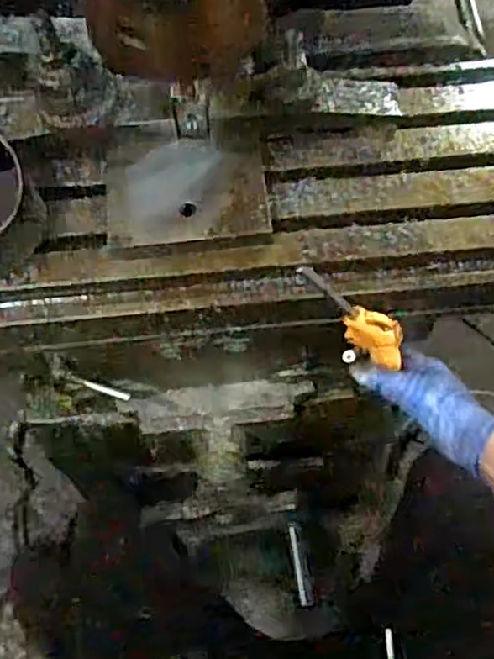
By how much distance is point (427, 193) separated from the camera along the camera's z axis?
565 mm

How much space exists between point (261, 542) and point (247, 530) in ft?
0.057

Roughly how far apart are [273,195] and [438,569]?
0.350 meters

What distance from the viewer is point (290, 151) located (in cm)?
57.3

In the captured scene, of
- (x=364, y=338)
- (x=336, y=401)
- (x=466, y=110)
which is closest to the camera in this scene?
(x=364, y=338)

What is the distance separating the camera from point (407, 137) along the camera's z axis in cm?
59.1

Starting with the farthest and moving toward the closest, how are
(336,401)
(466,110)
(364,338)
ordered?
(336,401) → (466,110) → (364,338)

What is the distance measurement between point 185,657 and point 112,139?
454mm

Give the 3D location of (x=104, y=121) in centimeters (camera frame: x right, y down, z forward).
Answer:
(-11.4, -16.7, 53.8)

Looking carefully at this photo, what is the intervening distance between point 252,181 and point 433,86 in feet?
0.704

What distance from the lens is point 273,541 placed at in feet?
2.150

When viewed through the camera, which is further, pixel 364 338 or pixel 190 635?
pixel 190 635

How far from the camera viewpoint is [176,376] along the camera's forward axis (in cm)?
66.5

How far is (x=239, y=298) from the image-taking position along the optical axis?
538mm

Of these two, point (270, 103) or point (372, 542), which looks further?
point (372, 542)

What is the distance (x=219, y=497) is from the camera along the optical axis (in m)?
0.662

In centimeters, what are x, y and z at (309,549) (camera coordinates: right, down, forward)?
(6.0, 20.8, 64.9)

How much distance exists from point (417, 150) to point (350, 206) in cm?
9.3

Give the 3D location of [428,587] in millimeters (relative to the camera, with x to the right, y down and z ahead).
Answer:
(157, 222, 585)

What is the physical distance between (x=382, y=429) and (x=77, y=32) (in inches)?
17.03

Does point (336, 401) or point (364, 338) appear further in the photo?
point (336, 401)

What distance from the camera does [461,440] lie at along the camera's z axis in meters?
0.532

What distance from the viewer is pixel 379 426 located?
25.42 inches
